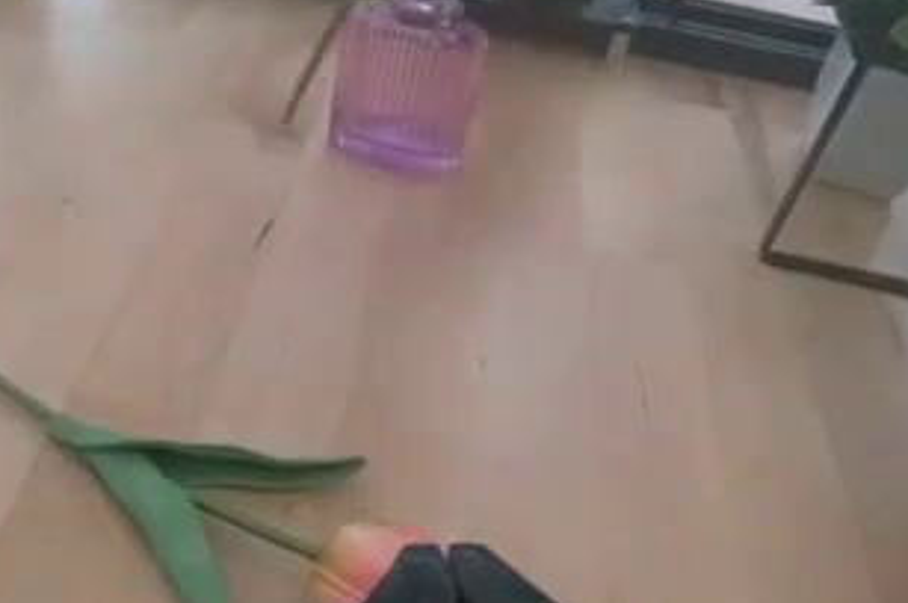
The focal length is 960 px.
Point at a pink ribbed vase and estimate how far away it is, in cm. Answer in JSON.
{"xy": [409, 78], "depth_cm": 44.4}
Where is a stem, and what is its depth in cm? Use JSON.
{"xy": [217, 512], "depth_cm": 30.0}
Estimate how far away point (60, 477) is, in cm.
30.3
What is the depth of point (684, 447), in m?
0.356
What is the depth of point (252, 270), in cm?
39.5
